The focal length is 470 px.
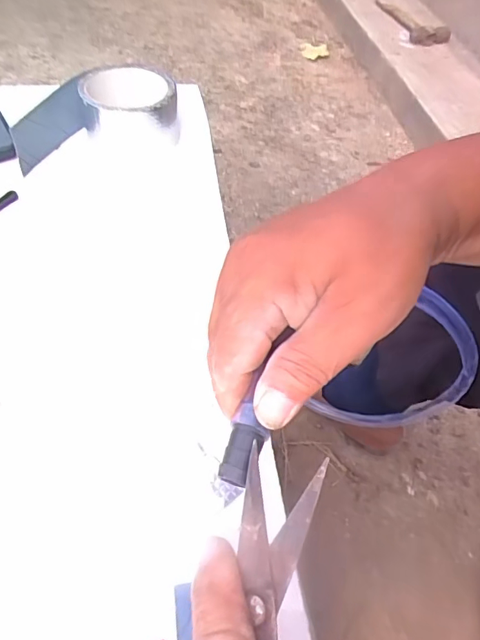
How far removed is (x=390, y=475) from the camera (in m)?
0.680

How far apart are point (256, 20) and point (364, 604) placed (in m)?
1.689

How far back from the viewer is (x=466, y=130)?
1184mm

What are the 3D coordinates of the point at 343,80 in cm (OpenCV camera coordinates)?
(29.8, -68.5, 137.5)

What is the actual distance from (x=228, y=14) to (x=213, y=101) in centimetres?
54.8

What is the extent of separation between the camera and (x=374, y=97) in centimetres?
133.4

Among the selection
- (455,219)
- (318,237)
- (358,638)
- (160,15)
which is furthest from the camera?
(160,15)

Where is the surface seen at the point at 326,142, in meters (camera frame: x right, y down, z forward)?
(0.214, -0.440, 1.184)

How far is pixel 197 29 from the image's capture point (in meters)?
1.532

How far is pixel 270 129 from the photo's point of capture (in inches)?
46.97

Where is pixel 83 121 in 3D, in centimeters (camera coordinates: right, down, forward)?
(-15.7, -20.0, 48.6)

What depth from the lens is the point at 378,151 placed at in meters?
1.202

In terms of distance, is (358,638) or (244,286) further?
(358,638)

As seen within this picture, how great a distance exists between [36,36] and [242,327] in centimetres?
158.5

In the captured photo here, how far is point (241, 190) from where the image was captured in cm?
104.2

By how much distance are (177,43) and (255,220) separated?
807mm

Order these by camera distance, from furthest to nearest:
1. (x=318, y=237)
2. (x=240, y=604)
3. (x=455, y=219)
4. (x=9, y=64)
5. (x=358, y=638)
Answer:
(x=9, y=64)
(x=358, y=638)
(x=455, y=219)
(x=318, y=237)
(x=240, y=604)

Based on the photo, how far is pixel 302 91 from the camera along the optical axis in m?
1.308

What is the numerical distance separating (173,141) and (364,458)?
1.645 feet

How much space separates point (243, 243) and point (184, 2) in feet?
5.862

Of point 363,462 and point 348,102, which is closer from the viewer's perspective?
point 363,462

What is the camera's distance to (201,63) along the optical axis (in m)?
1.410

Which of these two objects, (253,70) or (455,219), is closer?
(455,219)
